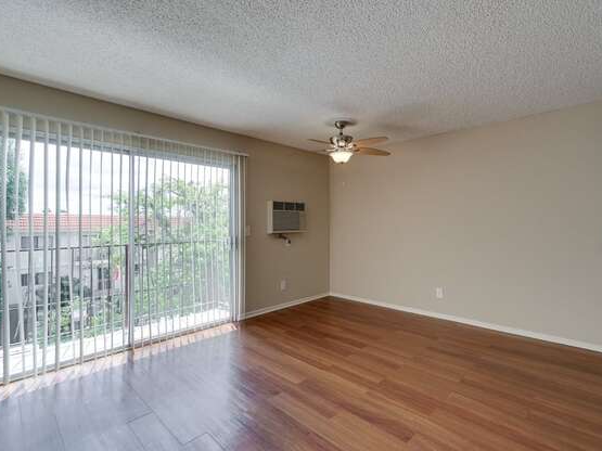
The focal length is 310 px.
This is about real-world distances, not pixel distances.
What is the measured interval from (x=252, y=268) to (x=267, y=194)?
3.56 ft

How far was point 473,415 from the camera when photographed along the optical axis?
2024mm

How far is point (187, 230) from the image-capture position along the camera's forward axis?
3.57 metres

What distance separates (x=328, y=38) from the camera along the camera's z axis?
2.00 m

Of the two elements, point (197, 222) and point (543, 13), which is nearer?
point (543, 13)

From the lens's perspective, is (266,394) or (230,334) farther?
(230,334)

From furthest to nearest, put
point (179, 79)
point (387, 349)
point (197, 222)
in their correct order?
point (197, 222) → point (387, 349) → point (179, 79)

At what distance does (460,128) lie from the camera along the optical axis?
3.86m

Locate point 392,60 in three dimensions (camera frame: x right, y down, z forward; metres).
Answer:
(0.68, -1.23, 2.26)

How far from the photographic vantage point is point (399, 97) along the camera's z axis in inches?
115

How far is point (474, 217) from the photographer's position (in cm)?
379

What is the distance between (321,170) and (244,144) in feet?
5.18

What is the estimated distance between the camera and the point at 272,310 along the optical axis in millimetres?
4508

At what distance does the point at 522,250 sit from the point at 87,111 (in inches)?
187

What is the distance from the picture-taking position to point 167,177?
11.2ft

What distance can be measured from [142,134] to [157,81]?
764 mm

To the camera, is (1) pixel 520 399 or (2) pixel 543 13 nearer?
(2) pixel 543 13

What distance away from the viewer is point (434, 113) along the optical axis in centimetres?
333

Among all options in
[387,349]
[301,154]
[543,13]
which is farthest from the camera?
[301,154]

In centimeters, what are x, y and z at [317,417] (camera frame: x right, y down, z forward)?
(11, 128, 203)

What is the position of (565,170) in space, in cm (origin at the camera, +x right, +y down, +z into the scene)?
(279, -58, 318)

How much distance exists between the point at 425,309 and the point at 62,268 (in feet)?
13.7

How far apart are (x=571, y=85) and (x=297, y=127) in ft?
8.83
